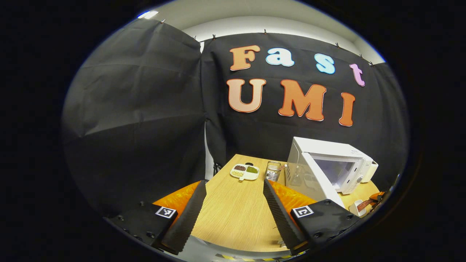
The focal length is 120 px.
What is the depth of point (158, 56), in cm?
52.1
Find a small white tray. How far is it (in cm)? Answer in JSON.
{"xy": [248, 175], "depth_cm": 58.9}
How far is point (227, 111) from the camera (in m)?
1.018
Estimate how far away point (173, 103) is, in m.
0.723
